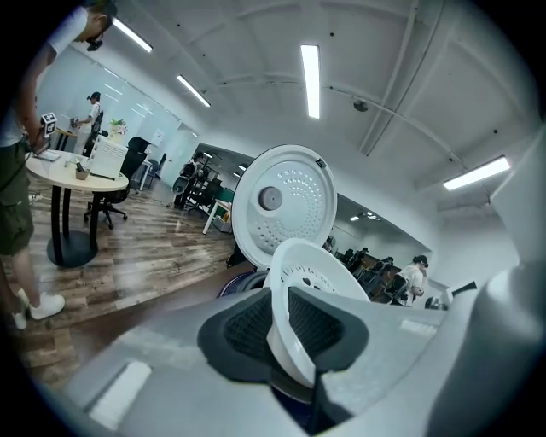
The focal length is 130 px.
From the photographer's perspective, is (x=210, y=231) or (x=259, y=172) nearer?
(x=259, y=172)

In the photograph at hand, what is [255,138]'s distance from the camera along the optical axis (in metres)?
3.273

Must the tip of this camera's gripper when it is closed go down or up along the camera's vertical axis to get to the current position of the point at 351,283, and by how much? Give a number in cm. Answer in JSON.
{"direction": "down", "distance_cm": 4.8}

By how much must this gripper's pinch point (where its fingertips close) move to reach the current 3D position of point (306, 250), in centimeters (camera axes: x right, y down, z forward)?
(3.3, -1.4, 6.6)

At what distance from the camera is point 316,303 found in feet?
0.247

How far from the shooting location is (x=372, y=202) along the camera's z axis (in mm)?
2446

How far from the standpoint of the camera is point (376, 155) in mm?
2375

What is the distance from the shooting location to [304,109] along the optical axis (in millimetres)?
2422

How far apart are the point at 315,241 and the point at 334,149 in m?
3.234

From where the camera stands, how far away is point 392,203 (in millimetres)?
2306

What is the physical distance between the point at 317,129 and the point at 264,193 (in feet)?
11.827

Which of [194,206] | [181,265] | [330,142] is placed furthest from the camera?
[194,206]

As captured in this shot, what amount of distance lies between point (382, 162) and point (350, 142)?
0.906m

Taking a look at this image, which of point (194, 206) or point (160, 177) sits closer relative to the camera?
point (194, 206)

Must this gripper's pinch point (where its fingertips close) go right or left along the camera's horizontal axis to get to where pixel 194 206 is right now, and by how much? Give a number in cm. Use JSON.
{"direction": "left", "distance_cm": 232.4}

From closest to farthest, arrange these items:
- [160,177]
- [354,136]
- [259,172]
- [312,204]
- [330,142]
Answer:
[259,172] < [312,204] < [354,136] < [330,142] < [160,177]

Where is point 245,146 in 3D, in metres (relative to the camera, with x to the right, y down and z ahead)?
(-0.941, -2.212, 3.362)

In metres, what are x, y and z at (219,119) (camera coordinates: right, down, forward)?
(-2.084, -3.722, 3.663)

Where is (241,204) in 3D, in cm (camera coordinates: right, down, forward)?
(-5.5, -2.8, 19.4)

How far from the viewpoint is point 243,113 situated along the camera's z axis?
3.372 m

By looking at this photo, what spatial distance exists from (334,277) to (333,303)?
0.141 metres

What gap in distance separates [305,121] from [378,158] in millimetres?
2029

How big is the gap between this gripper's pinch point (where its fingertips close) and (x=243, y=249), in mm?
118

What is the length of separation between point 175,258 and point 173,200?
2.632 m

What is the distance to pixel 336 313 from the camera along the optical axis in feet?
0.202

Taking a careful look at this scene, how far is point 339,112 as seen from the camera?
201.3 cm

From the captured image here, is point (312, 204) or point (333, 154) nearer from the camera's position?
point (312, 204)
